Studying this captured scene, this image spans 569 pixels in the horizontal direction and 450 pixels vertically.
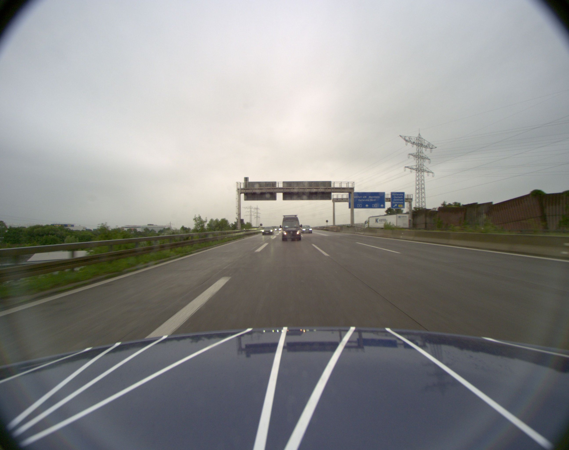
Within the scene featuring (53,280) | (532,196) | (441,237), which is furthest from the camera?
(532,196)

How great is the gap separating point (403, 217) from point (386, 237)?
71.0 ft

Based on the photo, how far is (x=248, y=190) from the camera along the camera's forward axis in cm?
3597

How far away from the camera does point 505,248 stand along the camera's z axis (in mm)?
9447

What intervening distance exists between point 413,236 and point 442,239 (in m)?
3.05

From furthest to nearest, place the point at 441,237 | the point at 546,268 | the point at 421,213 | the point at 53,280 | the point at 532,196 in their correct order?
the point at 421,213
the point at 532,196
the point at 441,237
the point at 546,268
the point at 53,280

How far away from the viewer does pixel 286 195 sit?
35.0 metres

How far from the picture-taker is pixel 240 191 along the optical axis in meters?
35.7

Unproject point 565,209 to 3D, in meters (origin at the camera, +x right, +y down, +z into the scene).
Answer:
(31.84, -1.97, 22.73)

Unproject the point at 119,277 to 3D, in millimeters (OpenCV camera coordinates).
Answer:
(-5794, 1755, 6983)

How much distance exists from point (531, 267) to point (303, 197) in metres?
31.4

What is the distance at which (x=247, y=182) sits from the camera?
3708 centimetres

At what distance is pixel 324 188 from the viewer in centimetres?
3644

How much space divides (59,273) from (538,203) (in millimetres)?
42969

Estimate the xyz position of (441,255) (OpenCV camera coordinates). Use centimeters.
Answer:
(738, 134, 946)

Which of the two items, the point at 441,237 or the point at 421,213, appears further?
the point at 421,213

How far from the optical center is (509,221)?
92.8ft

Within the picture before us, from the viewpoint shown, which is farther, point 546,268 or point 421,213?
point 421,213

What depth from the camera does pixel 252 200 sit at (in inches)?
1461

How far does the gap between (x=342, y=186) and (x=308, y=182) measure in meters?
6.18

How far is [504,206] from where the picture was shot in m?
29.0

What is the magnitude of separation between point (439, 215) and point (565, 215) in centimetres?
1894

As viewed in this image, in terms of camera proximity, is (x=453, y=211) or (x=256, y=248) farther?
(x=453, y=211)
